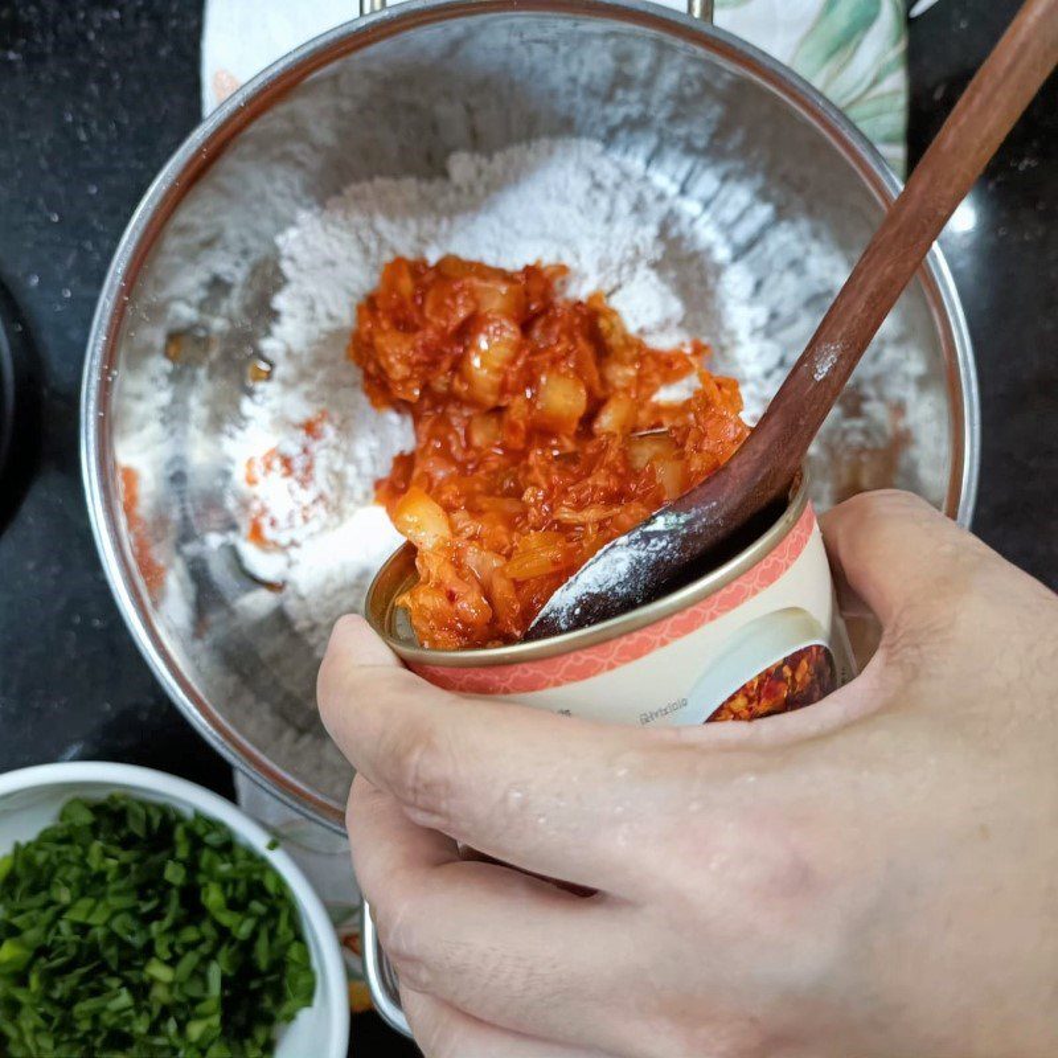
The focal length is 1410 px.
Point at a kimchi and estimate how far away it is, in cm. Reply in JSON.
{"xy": [524, 435], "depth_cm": 31.6}
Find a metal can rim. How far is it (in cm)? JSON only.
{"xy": [578, 638], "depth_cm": 19.6}
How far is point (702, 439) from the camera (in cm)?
24.5
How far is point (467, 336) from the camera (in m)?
0.32
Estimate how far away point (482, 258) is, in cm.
32.9
